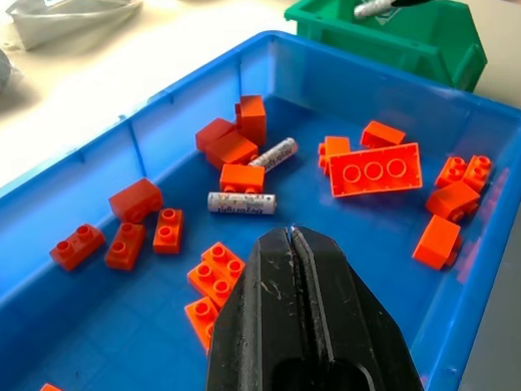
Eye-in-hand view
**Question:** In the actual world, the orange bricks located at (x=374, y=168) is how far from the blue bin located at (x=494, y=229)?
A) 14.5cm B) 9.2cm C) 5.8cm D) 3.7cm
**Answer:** B) 9.2cm

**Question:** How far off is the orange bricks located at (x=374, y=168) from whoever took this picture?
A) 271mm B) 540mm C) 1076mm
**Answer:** A) 271mm

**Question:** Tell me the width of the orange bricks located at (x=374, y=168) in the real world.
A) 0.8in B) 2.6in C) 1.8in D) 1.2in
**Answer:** D) 1.2in

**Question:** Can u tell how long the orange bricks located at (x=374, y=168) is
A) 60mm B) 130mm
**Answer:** A) 60mm

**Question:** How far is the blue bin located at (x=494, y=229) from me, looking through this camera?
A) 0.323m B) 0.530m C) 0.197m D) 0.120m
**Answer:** C) 0.197m

